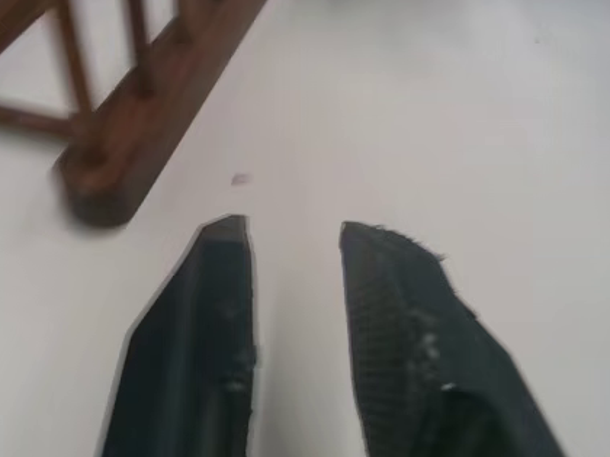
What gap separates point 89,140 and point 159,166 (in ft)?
0.10

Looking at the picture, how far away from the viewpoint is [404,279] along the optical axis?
7.8cm

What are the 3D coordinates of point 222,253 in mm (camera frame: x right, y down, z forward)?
(-12, 3, 80)

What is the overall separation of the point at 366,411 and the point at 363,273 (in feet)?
0.07

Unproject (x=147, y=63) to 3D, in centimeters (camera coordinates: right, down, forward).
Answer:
(-5.1, -5.4, 17.9)

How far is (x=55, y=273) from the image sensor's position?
6.23 inches

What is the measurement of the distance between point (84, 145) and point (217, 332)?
4.42 inches

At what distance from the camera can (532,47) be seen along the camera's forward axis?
24.6cm

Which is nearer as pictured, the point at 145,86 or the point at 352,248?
the point at 352,248

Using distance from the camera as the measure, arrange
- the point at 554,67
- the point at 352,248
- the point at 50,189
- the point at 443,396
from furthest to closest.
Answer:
1. the point at 554,67
2. the point at 50,189
3. the point at 352,248
4. the point at 443,396

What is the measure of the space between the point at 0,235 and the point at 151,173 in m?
0.05

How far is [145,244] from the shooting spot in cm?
16.8

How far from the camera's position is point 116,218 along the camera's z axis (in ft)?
0.55

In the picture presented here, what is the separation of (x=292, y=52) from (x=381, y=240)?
17.3cm

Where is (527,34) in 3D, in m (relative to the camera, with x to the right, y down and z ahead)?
(0.096, -0.084, 0.253)

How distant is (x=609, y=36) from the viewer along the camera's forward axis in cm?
25.3

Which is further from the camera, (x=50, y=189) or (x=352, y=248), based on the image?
(x=50, y=189)

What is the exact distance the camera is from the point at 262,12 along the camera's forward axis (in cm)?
26.2

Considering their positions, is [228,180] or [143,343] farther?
[228,180]

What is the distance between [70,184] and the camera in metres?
0.16

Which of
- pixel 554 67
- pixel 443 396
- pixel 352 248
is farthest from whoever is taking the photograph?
pixel 554 67

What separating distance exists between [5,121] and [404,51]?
0.16 m

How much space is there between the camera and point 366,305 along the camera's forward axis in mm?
86
